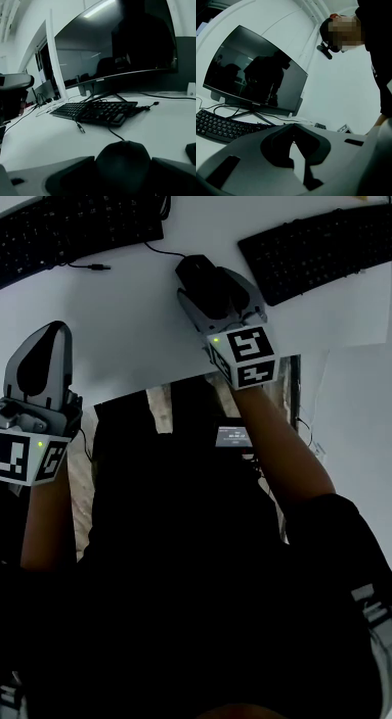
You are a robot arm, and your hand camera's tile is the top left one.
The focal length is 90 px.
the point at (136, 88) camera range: 0.424 m
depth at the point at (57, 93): 1.001 m
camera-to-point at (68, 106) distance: 0.449 m
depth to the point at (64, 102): 0.799 m
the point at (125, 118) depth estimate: 0.209 m
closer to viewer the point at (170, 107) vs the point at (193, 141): The point at (193, 141)
